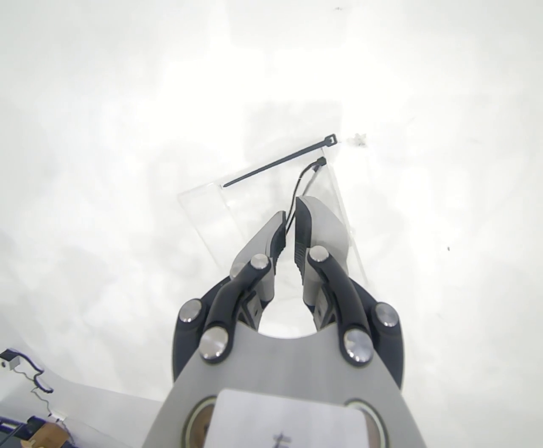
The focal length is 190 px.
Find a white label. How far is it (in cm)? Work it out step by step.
Pixel: (246, 419)
Opposite edges: (211, 418), (364, 418)
Span in the image = 364 - 211 = 153 px
Actual span ~ 3.6 cm
Distance from the camera = focal length * actual span / span in the image = 190 * 3.6 / 153 = 4.5 cm
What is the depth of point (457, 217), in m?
0.13
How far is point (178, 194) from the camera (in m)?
0.17
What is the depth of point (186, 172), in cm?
15.6
